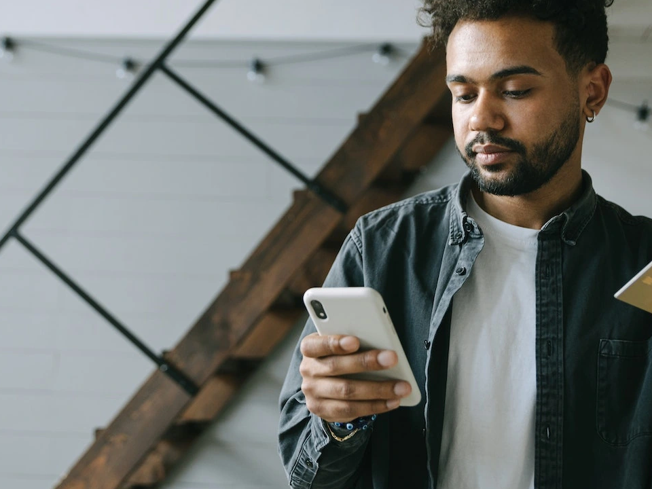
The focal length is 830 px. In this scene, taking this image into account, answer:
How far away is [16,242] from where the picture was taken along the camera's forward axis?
337 cm

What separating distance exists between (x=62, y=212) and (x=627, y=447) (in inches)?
107

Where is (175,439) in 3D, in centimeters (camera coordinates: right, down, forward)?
(-57, 74, 314)

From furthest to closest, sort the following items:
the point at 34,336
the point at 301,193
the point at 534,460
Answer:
the point at 34,336 → the point at 301,193 → the point at 534,460

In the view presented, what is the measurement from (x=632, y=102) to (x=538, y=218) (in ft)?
6.63

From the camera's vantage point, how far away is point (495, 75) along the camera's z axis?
4.02 feet

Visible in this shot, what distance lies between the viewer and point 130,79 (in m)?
3.42

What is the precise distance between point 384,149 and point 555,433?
168 cm

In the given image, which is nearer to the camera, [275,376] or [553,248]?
[553,248]

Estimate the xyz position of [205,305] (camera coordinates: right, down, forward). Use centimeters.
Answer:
(-48, 25, 332)

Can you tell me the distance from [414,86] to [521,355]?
5.54 ft

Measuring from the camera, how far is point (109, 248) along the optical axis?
3362mm

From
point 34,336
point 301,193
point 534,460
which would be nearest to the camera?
point 534,460

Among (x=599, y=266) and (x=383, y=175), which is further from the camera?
(x=383, y=175)

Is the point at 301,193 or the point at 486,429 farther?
the point at 301,193

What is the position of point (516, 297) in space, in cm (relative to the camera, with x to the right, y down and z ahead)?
(28, 8, 124)

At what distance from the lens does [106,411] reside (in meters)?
3.30

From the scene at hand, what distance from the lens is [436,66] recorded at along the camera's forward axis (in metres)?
2.76

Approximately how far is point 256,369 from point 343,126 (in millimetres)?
1029

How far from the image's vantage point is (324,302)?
1.08 meters

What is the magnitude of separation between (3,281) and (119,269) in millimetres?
492

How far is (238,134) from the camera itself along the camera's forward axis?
335cm

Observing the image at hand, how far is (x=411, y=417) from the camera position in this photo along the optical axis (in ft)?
4.05
